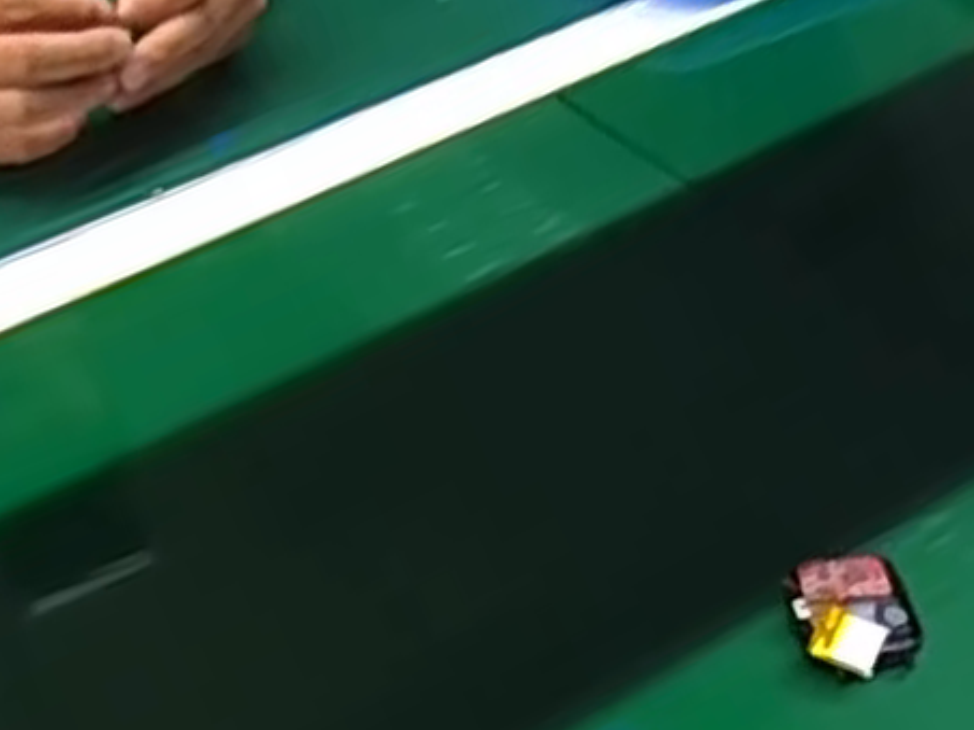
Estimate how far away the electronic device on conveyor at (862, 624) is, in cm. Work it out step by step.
Endpoints: (789, 616), (919, 617)
Physical size ≈ 4.3 cm
Size in pixels = √((919 − 789)² + (617 − 616)²) = 130 px
Focal length ≈ 1520 px
Depth = focal length × physical size ÷ size in pixels = 1520 × 4.3 ÷ 130 = 50.3 cm
